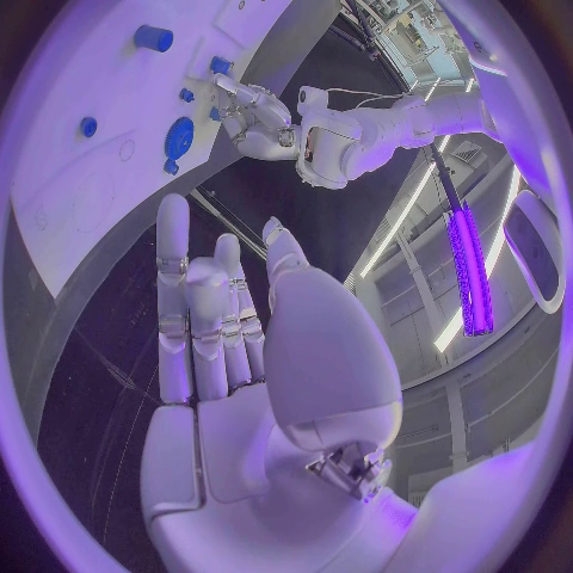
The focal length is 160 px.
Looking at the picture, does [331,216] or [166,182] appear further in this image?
[331,216]

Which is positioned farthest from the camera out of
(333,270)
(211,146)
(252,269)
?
(333,270)

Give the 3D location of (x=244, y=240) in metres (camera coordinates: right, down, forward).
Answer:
(-0.206, -0.206, 0.880)

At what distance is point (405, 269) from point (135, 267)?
3413mm

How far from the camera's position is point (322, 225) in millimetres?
1152

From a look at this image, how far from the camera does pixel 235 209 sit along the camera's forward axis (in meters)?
0.958

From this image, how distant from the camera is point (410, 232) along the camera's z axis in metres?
2.582

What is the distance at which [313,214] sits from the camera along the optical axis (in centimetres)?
110.7

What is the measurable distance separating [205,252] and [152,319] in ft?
1.175

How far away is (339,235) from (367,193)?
0.348 metres

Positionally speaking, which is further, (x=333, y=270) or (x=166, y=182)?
(x=333, y=270)

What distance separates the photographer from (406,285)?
228.8cm

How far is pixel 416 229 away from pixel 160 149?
3770mm

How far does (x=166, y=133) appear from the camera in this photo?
0.500 feet

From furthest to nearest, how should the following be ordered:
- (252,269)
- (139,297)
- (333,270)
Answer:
1. (333,270)
2. (252,269)
3. (139,297)

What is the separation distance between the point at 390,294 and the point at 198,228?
3053 millimetres

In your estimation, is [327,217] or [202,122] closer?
[202,122]

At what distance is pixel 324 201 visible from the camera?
106.8 cm

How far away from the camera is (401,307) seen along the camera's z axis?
7.644 feet

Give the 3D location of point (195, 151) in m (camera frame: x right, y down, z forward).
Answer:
(-0.173, -0.219, 0.255)

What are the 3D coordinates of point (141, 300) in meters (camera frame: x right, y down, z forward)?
(-0.618, 0.050, 0.556)

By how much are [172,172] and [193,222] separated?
23.68 inches

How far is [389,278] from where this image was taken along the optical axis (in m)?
2.645
